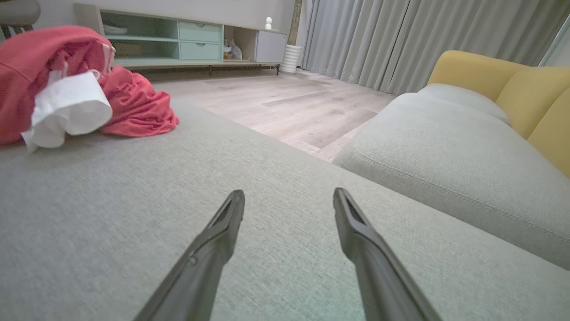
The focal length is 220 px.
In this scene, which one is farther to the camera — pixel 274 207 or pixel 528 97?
pixel 528 97

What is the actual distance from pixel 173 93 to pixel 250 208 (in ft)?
5.927

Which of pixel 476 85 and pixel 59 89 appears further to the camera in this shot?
pixel 476 85

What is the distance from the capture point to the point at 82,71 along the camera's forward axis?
27.7 centimetres

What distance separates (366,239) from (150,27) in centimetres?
238.9

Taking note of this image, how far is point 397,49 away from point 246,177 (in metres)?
3.555

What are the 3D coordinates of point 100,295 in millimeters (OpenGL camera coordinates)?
(-108, -69, -124)

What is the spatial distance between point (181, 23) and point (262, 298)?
2197 millimetres

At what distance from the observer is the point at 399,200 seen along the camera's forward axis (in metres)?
0.274

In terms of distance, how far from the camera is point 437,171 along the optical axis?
426 mm

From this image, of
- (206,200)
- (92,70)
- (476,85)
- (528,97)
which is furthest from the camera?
(476,85)

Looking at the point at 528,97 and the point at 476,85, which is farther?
the point at 476,85

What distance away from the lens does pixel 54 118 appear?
21.2cm

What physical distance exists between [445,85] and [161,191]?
2424mm

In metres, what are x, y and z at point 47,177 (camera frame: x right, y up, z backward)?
(-0.227, 0.001, -0.199)

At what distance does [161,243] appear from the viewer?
6.20 inches

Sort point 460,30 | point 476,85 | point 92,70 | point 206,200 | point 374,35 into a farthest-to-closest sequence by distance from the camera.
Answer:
point 374,35
point 460,30
point 476,85
point 92,70
point 206,200

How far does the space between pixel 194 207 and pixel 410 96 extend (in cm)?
120.2

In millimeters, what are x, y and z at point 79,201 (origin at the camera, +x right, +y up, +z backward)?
(-174, -20, -180)

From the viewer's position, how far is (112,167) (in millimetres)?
223

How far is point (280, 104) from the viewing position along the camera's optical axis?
1.840 m

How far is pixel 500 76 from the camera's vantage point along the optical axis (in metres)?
1.829

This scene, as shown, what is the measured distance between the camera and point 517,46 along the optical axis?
226.6 cm
